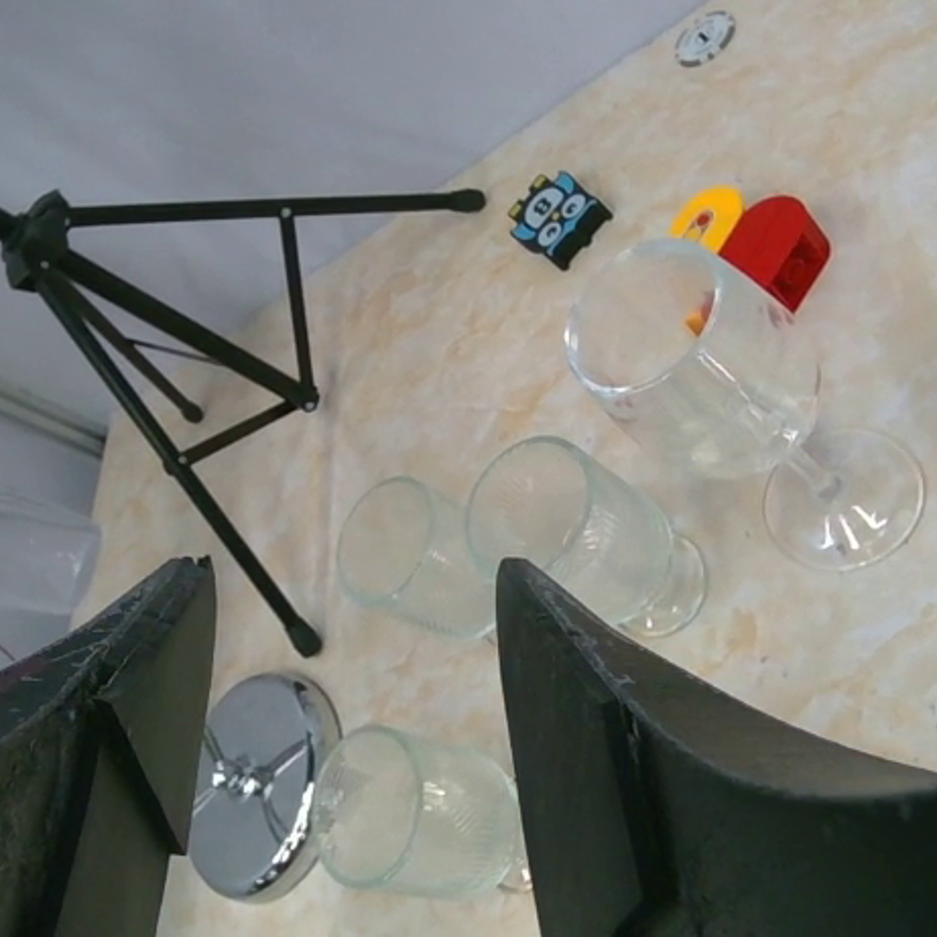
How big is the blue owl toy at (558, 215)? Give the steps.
True span ≈ 5.2 cm
Opposite edges: (529, 249), (582, 188)
Span in the image = √((582 − 529)² + (249 − 188)²) = 81 px
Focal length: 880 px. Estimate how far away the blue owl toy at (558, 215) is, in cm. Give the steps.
Distance from the camera = focal length × true span / span in the image = 880 × 5.2 / 81 = 56.5 cm
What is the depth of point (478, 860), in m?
0.39
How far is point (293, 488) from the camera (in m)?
0.71
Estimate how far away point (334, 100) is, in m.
0.67
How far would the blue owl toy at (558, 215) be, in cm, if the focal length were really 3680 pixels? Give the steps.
Distance from the camera = focal length × true span / span in the image = 3680 × 5.2 / 81 = 236.2 cm
